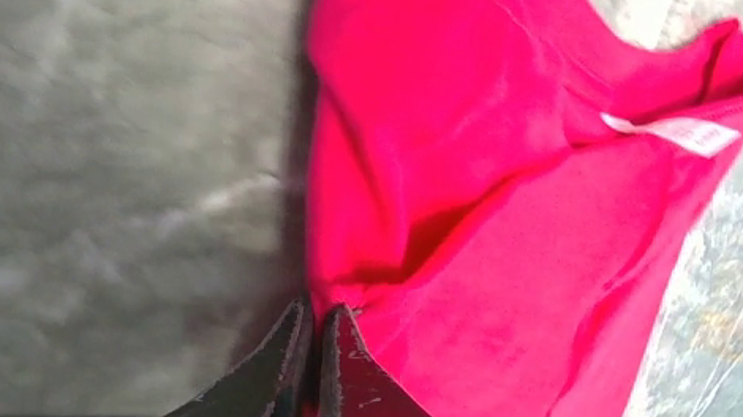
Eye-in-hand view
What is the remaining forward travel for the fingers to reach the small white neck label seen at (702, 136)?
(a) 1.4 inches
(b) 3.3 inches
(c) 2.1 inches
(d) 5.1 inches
(b) 3.3 inches
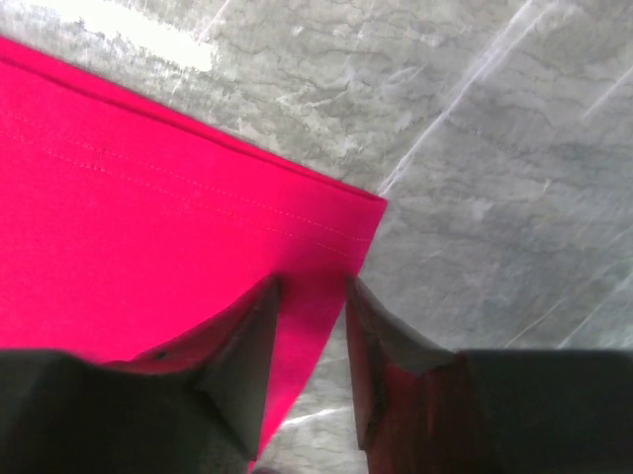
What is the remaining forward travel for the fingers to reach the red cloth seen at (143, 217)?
0.4 inches
